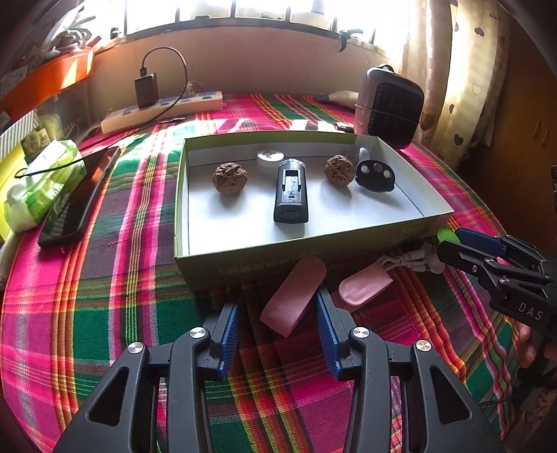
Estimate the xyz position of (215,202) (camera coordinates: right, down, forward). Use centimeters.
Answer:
(-5.3, -2.9, 17.5)

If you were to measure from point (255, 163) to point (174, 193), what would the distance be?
0.089m

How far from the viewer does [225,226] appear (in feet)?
0.523

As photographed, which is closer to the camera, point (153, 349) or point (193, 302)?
point (153, 349)

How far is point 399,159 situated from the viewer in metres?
0.218

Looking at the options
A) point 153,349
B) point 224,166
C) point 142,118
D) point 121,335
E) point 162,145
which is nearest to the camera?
point 153,349

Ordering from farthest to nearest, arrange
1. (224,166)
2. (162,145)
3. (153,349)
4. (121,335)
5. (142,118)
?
1. (142,118)
2. (162,145)
3. (224,166)
4. (121,335)
5. (153,349)

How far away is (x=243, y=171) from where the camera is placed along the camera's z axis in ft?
0.580

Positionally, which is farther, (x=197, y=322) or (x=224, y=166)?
(x=224, y=166)

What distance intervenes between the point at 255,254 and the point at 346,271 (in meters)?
0.071

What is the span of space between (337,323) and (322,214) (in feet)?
0.371

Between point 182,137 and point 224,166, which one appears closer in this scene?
point 224,166

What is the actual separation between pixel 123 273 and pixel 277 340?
0.117m

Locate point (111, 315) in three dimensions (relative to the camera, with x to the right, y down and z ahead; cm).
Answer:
(-11.0, 5.2, 10.3)

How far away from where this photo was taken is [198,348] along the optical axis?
0.070 m

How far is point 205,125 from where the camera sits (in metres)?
0.285

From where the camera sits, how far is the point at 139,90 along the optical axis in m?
0.269

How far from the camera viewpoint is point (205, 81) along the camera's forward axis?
0.410 metres

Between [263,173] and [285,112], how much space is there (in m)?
0.238

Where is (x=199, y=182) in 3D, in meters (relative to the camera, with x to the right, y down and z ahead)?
(-0.075, -0.051, 0.190)

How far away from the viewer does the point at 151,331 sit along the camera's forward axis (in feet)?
0.342

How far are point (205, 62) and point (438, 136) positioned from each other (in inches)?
35.52

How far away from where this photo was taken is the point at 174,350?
0.065 metres
